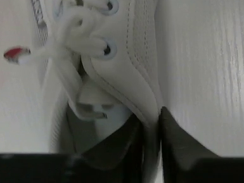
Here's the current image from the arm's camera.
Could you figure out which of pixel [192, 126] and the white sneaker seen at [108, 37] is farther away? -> Pixel [192, 126].
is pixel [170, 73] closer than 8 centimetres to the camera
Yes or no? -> No.
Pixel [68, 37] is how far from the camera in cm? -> 11.0 centimetres.
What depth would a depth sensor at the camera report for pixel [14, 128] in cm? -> 22.7 centimetres.
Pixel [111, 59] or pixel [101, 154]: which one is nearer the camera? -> Pixel [101, 154].
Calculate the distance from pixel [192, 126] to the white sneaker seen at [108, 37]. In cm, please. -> 11.0 centimetres.
